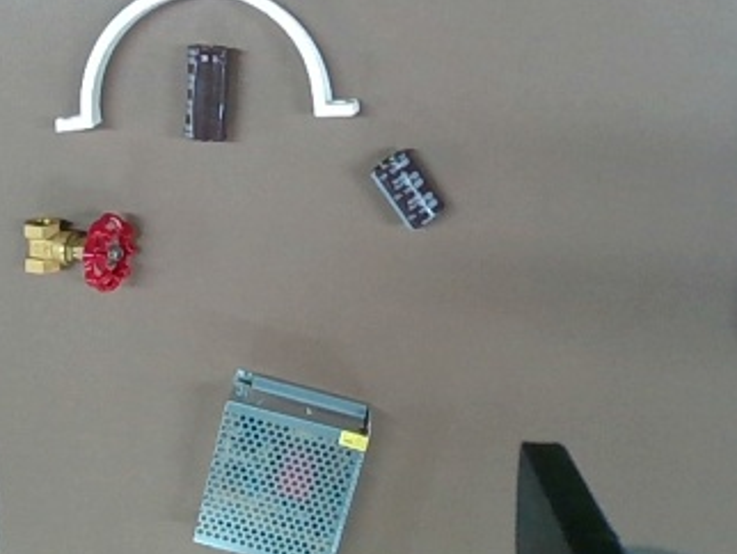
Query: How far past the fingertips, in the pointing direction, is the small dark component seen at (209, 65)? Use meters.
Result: 0.418 m.
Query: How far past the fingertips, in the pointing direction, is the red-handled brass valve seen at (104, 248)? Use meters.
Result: 0.415 m.
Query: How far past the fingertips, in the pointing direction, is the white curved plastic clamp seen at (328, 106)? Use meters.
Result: 0.413 m.
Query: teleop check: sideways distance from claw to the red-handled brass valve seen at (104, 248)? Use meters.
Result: 0.126 m to the left.
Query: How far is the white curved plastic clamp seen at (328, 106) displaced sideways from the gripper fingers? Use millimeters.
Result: 20 mm to the right.
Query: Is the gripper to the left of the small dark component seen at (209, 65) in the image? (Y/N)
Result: N.
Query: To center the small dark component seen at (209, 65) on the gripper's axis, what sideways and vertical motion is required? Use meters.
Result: 0.056 m to the left, 0.085 m up.
